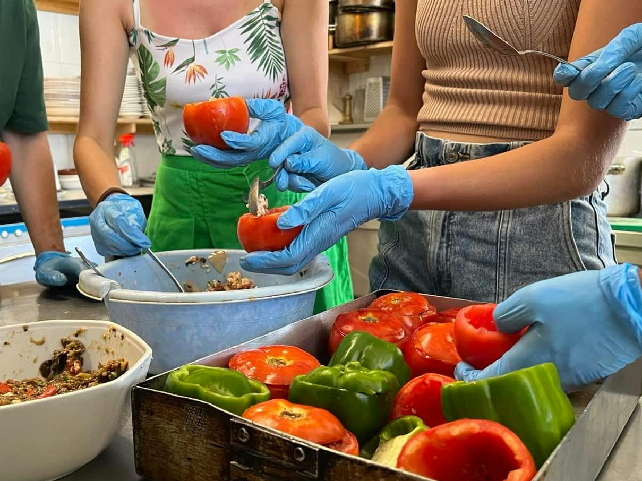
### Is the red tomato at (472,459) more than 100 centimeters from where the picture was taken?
no

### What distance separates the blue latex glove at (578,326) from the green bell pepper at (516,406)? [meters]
0.136

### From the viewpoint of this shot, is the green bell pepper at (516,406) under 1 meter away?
yes

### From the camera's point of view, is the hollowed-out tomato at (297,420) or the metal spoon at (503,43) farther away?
metal spoon

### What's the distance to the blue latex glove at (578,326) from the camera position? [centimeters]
74.3

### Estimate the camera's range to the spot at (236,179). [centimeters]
129.5

